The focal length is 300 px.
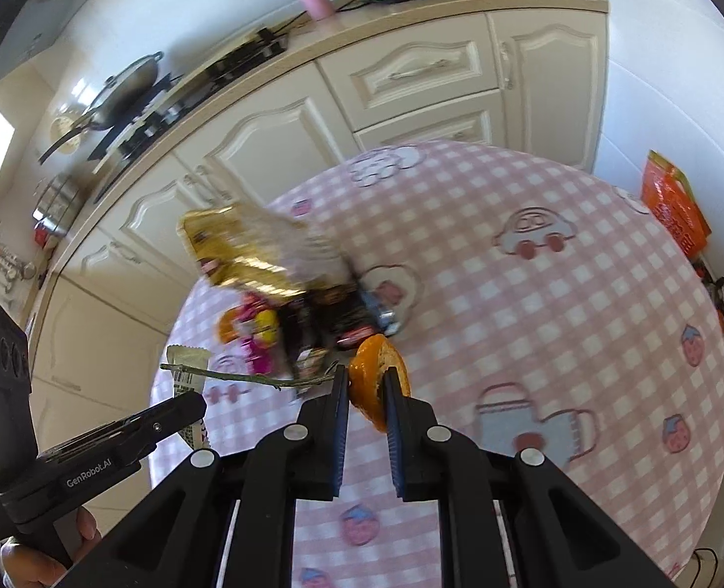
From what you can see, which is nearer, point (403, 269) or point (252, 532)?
point (252, 532)

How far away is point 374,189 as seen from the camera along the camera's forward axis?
0.294 metres

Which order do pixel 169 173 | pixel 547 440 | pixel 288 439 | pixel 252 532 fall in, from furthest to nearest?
pixel 169 173, pixel 547 440, pixel 288 439, pixel 252 532

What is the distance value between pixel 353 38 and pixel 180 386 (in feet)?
2.174

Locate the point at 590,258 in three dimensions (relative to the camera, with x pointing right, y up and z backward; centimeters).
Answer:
(17.6, 2.8, -18.5)

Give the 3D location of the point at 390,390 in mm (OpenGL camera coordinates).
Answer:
(10, -33, -101)

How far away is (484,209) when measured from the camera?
0.782ft

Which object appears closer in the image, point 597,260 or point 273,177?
point 597,260

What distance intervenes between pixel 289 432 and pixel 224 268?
0.696 ft

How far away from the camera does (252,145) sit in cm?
64.7

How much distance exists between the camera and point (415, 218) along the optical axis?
26.0 cm

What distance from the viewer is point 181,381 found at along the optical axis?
0.161 m

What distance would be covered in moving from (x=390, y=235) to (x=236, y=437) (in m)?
0.225

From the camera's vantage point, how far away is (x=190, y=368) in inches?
6.39

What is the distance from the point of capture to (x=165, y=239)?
2.704 ft

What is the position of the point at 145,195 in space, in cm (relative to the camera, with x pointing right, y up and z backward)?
(-60.9, 28.1, -66.3)

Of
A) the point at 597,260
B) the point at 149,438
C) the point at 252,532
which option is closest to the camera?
the point at 252,532

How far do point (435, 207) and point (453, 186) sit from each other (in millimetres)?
29

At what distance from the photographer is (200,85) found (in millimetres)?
615

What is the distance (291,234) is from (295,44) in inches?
25.41

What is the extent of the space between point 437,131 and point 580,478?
2.600 feet

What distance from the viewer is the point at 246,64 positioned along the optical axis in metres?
0.594
